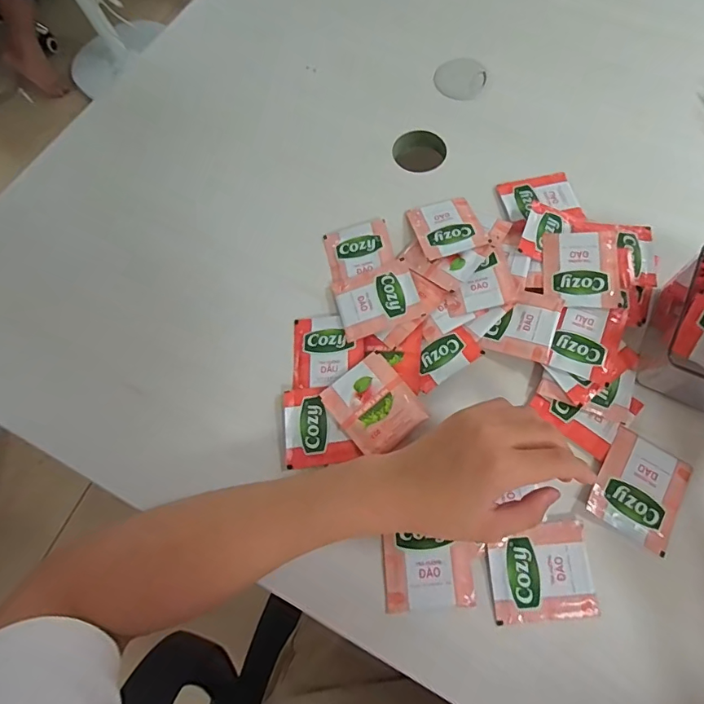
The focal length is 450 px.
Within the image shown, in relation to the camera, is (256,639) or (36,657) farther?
(256,639)

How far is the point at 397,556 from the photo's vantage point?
36.6 cm

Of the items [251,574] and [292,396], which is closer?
[251,574]

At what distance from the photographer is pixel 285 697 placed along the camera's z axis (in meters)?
0.494

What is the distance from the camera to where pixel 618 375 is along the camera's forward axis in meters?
0.375

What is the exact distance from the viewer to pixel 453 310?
408 millimetres

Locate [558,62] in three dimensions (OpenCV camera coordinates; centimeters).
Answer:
(25.5, -35.7, 50.4)

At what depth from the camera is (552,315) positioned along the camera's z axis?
39.0 cm

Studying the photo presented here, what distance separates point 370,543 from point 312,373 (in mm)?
147

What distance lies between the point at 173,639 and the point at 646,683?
44.0 centimetres

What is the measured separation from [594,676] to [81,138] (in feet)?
2.410

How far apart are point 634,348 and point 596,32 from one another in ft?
1.377

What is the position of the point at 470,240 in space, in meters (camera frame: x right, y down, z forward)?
(0.117, -0.110, 0.424)

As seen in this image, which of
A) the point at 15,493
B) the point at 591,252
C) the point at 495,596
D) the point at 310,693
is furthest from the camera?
the point at 15,493

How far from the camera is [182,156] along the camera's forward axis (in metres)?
0.527

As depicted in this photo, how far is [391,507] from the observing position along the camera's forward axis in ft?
1.051

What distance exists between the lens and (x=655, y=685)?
0.324m

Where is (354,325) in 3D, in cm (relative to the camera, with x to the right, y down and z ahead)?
(0.5, -2.7, 42.2)

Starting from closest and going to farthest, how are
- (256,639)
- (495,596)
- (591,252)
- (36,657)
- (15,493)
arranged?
(36,657), (495,596), (591,252), (256,639), (15,493)

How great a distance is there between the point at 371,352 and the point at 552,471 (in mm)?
181

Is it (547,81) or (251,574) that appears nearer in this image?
(251,574)

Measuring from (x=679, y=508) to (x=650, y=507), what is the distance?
0.025 meters

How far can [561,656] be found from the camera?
336 millimetres
